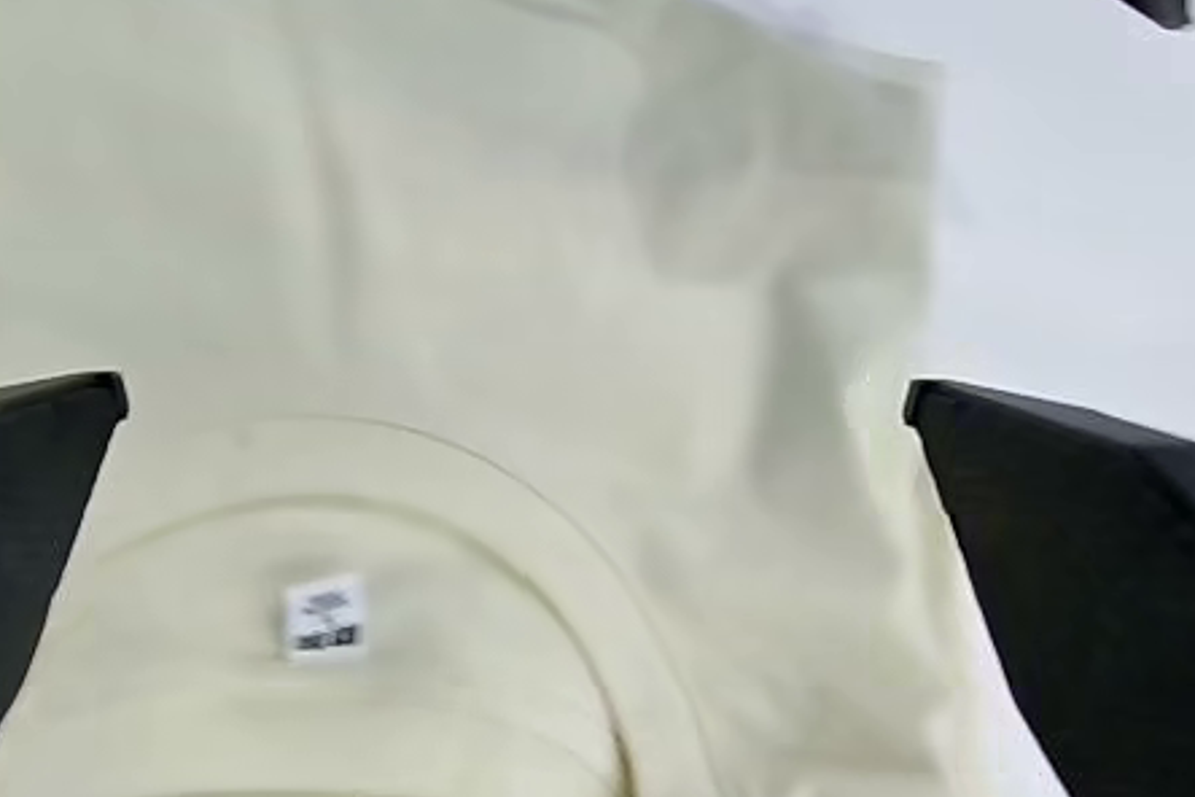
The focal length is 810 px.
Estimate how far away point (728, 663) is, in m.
0.197
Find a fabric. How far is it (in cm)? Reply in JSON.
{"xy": [499, 273], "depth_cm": 20.4}
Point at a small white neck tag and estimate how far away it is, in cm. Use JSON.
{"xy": [324, 609], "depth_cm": 16.6}
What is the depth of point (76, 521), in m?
0.094
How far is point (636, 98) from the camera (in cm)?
23.6
